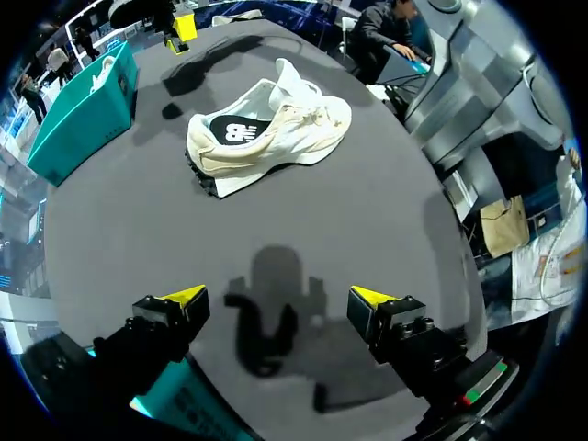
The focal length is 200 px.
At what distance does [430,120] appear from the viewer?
49.5cm

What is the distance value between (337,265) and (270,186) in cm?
15.4

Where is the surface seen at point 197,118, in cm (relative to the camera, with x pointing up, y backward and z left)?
(11.2, -17.6, 10.0)

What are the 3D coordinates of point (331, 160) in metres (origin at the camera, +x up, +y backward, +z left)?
(0.104, -0.322, -0.075)

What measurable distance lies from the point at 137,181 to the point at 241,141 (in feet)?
0.685

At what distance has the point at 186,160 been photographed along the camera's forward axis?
0.285 metres

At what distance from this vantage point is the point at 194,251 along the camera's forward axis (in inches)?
9.75

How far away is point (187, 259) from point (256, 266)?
0.099 m

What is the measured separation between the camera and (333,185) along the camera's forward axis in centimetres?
30.8

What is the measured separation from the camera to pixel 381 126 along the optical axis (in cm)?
37.5

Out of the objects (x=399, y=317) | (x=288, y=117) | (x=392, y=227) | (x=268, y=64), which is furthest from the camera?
(x=268, y=64)

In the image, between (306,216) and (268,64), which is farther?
(268,64)

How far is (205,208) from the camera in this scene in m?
0.268

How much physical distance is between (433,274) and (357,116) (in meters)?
0.369

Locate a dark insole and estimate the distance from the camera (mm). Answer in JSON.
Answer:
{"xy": [240, 131], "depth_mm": 234}

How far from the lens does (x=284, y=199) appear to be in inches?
11.36

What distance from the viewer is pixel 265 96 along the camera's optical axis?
22.5 centimetres

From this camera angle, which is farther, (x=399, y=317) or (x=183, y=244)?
(x=183, y=244)
